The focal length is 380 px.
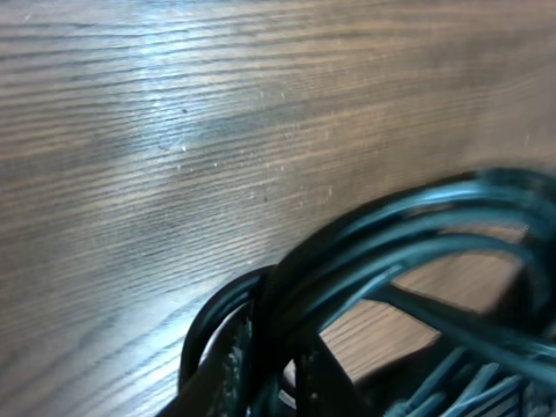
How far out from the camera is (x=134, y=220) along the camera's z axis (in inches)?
7.89

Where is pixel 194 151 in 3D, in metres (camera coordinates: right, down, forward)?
(-0.046, -0.031, 0.205)

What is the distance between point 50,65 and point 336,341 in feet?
0.80

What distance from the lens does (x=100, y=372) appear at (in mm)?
211

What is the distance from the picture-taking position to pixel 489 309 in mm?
347

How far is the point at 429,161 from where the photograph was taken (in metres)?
0.28

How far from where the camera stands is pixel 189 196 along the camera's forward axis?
210 mm

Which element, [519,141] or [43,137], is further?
[519,141]

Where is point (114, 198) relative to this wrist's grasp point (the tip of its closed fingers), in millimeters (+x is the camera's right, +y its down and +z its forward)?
(-84, -39, 99)

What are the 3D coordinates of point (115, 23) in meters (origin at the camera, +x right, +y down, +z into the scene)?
(-0.077, -0.087, 0.177)

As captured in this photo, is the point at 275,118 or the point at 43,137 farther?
the point at 275,118

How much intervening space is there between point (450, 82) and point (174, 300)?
0.782 feet

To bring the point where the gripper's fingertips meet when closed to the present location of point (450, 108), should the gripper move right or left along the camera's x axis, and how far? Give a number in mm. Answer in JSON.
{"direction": "right", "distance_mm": 126}

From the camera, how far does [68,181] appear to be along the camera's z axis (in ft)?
0.60

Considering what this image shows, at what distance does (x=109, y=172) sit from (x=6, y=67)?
0.06m

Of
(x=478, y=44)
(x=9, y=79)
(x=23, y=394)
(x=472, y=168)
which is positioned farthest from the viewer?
(x=472, y=168)

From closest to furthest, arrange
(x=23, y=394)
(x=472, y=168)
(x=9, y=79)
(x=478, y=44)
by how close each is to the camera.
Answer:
(x=9, y=79) < (x=23, y=394) < (x=478, y=44) < (x=472, y=168)

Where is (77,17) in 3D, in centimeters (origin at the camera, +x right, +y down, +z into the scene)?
(-9.2, -8.7, 17.0)

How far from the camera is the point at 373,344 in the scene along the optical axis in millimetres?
295

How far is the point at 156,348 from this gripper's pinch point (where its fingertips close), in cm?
15.2

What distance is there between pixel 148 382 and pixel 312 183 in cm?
15.7

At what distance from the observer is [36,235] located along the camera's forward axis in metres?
0.18

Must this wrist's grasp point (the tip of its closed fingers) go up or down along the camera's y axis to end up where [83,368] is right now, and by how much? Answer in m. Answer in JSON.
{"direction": "down", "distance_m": 0.055}

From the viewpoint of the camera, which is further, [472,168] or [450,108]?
[472,168]

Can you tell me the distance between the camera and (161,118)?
195 mm

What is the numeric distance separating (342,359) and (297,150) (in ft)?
0.54

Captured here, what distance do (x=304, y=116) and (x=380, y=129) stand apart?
59 millimetres
